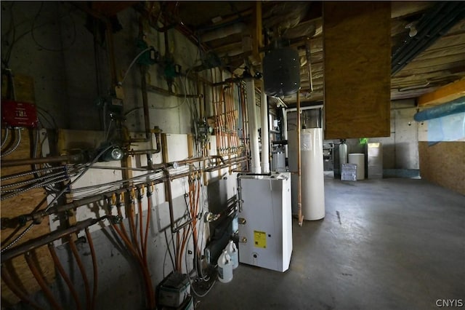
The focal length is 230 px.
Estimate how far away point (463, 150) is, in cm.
418.9
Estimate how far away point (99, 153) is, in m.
1.38
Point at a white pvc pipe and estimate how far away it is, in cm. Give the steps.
Position in the image: (253, 127)
Endpoints: (250, 80), (256, 172)
Size in pixels = √((256 - 250)² + (172 - 80)²) = 92 px
Actual size ≈ 99.0 cm
Distance from the camera = focal length × actual size / size in pixels = 230 × 99.0 / 92 = 247.5 cm
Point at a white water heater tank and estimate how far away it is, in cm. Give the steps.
Position in the image: (308, 172)
Endpoints: (305, 129), (312, 220)
Size in pixels = √((312 - 305)² + (220 - 129)²) = 91 px
Actual size ≈ 132.1 cm
Distance from the camera = focal length × actual size / size in pixels = 230 × 132.1 / 91 = 333.9 cm
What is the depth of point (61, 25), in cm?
138.8
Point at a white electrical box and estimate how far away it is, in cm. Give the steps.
Position in the image: (265, 220)
Endpoints: (263, 175), (267, 268)
Size in pixels = √((267 - 263)² + (268 - 175)²) = 93 px
Actual size ≈ 91.3 cm
Distance from the camera = focal length × actual size / size in pixels = 230 × 91.3 / 93 = 225.8 cm
